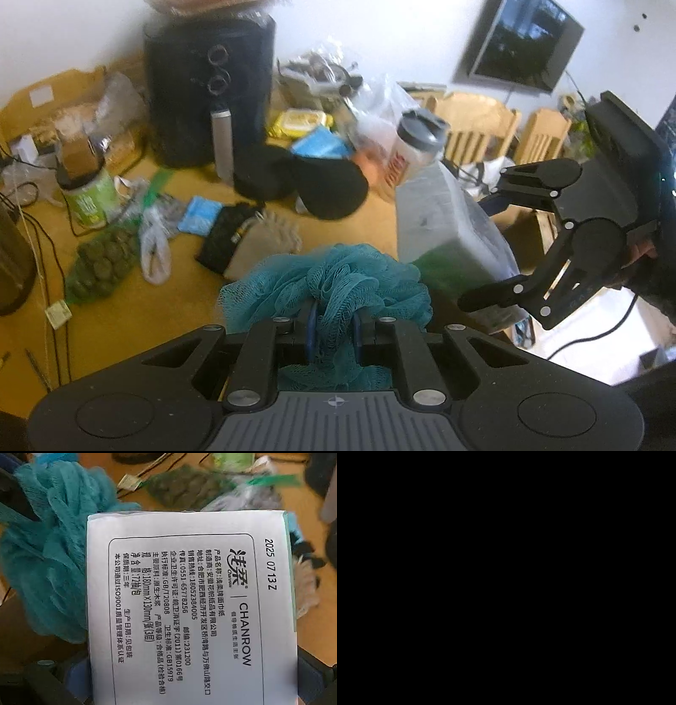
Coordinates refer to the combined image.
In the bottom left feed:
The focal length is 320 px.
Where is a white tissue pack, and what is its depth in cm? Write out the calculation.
Location: (192, 608)
Edges: (88, 629), (295, 624)
Apparent span = √((295 − 88)² + (629 − 624)²) = 207 px
Real span ≈ 7.9 cm
Distance from the camera = focal length × real span ÷ apparent span = 320 × 7.9 ÷ 207 = 12.2 cm
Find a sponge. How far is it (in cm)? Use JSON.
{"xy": [52, 549], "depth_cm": 16.9}
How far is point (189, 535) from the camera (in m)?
0.120
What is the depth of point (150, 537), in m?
0.119
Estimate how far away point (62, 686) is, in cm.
7.6
